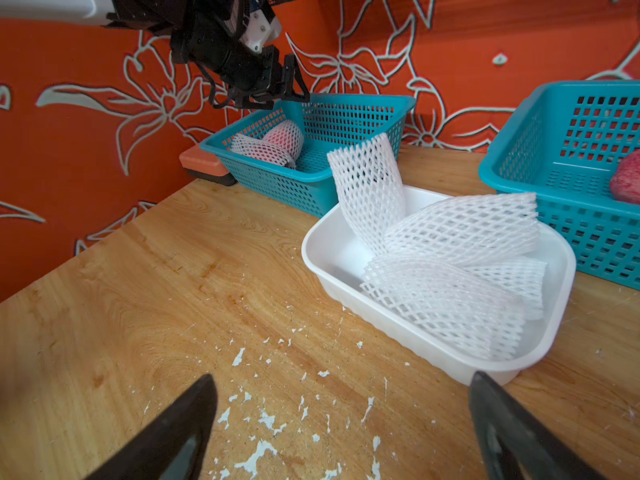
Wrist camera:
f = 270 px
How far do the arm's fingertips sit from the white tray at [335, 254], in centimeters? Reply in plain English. The white tray at [335, 254] is located 26.6 centimeters from the end effector's fingertips.
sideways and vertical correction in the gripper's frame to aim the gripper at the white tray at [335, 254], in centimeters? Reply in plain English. To line the gripper up with the white tray at [335, 254] in its own frame, it should move 1.5 centimeters left and 9.5 centimeters down.
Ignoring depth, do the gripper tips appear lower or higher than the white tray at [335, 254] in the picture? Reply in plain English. The gripper tips are lower in the picture.
